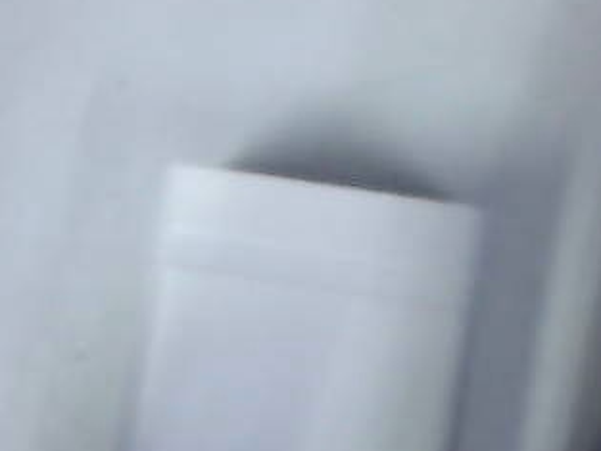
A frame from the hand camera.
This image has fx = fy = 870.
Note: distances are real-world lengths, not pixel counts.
Question: how far away is point (54, 350) from point (164, 440)
Answer: I'd say 4.8 cm.

Question: Estimate depth: point (532, 377).
Answer: Approximately 14.0 cm.

Question: Depth to point (148, 166), please.
Answer: Somewhere near 14.7 cm.

Question: How far does point (546, 440) lie from the point of view of this shot?
Answer: About 13.9 cm.

Question: I'm trying to figure out how much farther back point (54, 350) is than point (164, 440). Any idea?
Answer: Point (54, 350) sits 4.1 cm further back.

Question: Distance of point (532, 377) relative to point (175, 382)?
Answer: Looks like 6.2 cm.

Question: the depth at point (35, 54)?
Answer: Looks like 15.0 cm.

